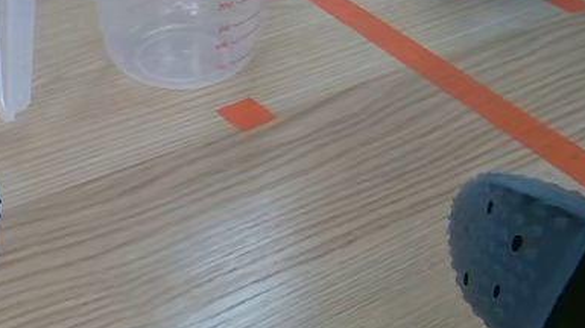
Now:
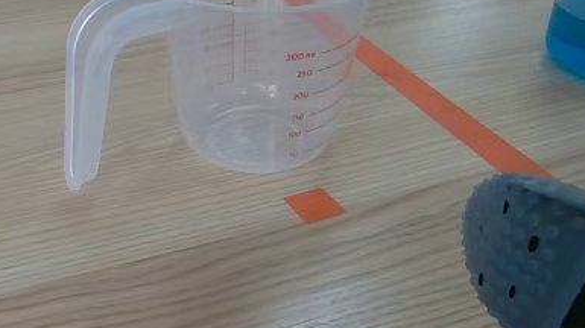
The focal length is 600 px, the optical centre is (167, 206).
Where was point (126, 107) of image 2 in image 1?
[47, 36]
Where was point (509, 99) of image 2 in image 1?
[413, 2]
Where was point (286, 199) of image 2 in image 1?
[218, 111]
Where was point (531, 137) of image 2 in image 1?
[435, 35]
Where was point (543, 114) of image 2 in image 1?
[443, 14]
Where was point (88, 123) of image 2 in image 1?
[16, 50]
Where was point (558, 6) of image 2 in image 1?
out of view
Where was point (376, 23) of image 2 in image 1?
out of view
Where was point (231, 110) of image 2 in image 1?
[158, 26]
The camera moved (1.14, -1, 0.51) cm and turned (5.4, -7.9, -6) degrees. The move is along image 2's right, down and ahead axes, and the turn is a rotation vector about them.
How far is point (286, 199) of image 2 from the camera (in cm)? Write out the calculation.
Match in image 1: (218, 111)
Lens distortion: small
Corrected for the turn = (218, 111) rotated by (-5.4, 7.9, 6) degrees = (309, 177)
Shift in x = 309 - 286 = 23 px
Pixels from centre = 309 - 167 = 142 px
Depth = (focal length * move right - pixels from centre * move ahead) / shift = (600 * 1.14 - 142 * 0.51) / 23 = (684 - 72.42) / 23 = 611.58 / 23 = 26.6 cm
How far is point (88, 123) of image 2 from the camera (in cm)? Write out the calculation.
Match in image 1: (16, 50)
Lens distortion: small
Corrected for the turn = (16, 50) rotated by (-5.4, 7.9, 6) degrees = (117, 102)
Shift in x = 117 - 88 = 29 px
Pixels from centre = 117 - 167 = -50 px
Depth = (focal length * move right - pixels from centre * move ahead) / shift = (600 * 1.14 - (-50) * 0.51) / 29 = (684 - (-25.5)) / 29 = 709.5 / 29 = 24.5 cm
